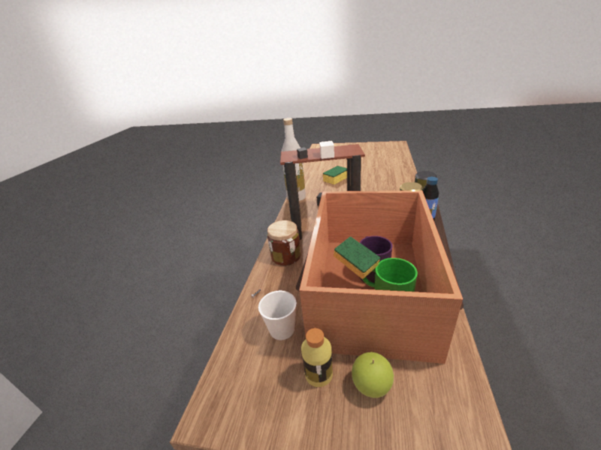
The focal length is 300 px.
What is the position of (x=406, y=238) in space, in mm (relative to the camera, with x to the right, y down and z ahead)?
(301, 40, 858)

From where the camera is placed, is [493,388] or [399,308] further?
[493,388]

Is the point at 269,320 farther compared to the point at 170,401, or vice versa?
the point at 170,401

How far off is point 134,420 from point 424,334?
1213 millimetres

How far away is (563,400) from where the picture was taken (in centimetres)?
108.3

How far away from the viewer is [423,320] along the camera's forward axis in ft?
1.667

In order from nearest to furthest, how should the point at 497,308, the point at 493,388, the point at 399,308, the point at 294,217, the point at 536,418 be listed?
the point at 399,308 < the point at 294,217 < the point at 536,418 < the point at 493,388 < the point at 497,308

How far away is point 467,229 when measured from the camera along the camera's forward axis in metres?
2.006

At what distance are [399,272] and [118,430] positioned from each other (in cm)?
122.0

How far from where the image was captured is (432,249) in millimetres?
625

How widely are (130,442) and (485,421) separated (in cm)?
121.3

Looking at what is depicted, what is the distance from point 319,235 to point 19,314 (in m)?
2.007

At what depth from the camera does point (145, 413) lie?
46.60 inches

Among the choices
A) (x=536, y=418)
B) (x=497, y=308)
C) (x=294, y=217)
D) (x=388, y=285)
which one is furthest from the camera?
(x=497, y=308)

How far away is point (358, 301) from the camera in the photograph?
50.9 centimetres

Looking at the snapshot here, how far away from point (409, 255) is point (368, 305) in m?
0.369

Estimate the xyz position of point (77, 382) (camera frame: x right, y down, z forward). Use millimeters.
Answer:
(-987, 695, 1327)

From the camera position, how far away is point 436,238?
60.4cm

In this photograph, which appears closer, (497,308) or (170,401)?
(170,401)

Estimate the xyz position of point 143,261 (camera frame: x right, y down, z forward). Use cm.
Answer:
(-106.7, 24.8, 204.7)

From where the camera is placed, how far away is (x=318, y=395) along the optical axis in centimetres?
53.3

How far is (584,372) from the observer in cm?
116.0

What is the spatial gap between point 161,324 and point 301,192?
41.38 inches
